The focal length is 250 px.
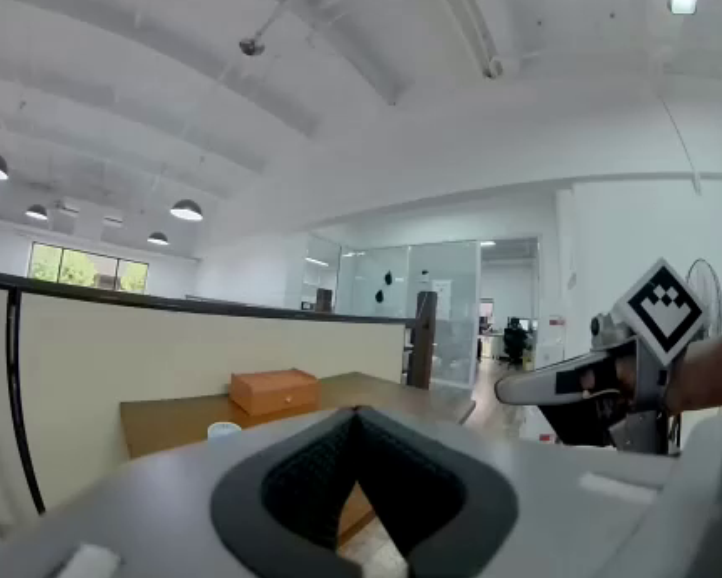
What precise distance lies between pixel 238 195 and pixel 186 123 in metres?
2.007

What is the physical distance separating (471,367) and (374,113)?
384.4 cm

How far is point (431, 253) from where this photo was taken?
4.215 m

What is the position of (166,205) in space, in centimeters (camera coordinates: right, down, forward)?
(-437.4, -188.8, 470.4)

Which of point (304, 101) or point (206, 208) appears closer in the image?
point (304, 101)

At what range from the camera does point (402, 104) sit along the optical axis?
258.8 centimetres

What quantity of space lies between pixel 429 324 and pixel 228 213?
16.052 ft

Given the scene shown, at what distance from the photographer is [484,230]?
12.185 feet

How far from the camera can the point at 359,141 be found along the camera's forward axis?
2.964m

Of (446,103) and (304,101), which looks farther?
(304,101)

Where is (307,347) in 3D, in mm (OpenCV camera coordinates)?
(-217, 239, 998)

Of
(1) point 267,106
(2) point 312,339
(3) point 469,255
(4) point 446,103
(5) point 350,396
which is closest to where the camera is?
(5) point 350,396

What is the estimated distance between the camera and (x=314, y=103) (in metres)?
2.868

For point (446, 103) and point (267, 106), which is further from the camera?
point (267, 106)

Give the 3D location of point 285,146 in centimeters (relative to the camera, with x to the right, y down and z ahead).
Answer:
(-122.5, -233.1, 371.2)

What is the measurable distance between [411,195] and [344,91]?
1663 millimetres

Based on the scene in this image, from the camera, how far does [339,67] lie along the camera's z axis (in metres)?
2.271

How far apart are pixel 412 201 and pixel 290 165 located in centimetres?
245.9

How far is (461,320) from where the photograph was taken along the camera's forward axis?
148.02 inches

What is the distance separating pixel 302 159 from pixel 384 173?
171.1 centimetres

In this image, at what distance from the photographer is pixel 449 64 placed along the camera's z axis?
78.15 inches

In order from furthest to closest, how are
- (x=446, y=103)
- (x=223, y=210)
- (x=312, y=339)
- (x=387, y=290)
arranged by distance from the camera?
1. (x=223, y=210)
2. (x=387, y=290)
3. (x=446, y=103)
4. (x=312, y=339)

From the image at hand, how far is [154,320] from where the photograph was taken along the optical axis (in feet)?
1.847
